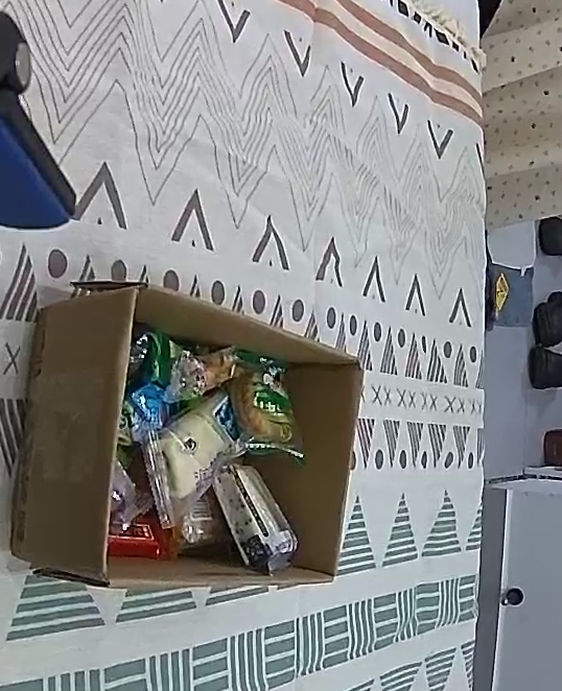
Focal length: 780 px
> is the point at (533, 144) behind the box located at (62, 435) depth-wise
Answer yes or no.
Yes
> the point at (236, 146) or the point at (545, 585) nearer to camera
The point at (236, 146)
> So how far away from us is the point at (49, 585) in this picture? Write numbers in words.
Seventeen inches
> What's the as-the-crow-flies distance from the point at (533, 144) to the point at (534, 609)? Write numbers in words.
Forty-seven inches
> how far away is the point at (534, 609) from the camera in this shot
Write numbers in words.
Sixty-eight inches
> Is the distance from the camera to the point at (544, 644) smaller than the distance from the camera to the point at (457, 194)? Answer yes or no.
No
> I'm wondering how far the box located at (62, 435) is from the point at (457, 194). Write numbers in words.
Twenty-four inches
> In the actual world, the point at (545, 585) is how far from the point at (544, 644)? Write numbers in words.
Six inches
